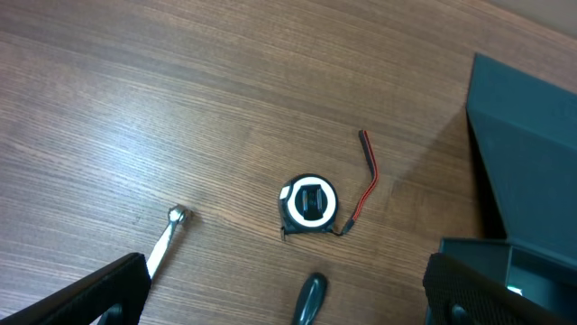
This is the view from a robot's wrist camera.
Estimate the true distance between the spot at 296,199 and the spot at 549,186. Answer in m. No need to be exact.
My estimate is 0.26 meters.

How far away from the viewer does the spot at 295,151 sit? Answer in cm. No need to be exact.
Looks like 31 centimeters.

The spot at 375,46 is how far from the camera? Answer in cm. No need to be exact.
Around 35 centimeters.

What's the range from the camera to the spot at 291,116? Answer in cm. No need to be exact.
Roughly 31 centimeters.

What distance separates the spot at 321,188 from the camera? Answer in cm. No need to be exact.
It's roughly 26 centimeters from the lens.

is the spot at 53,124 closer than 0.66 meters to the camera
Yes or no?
yes

